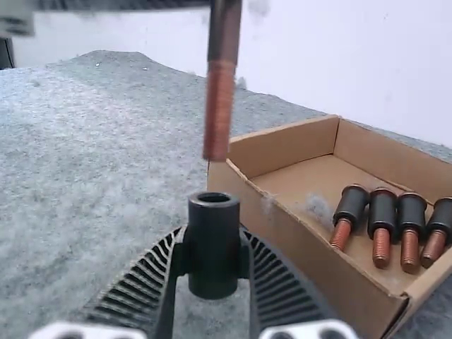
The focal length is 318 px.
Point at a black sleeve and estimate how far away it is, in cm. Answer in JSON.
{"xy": [213, 241], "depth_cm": 10.9}
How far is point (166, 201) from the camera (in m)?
0.23
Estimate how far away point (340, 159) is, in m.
0.31
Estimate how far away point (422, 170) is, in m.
0.25
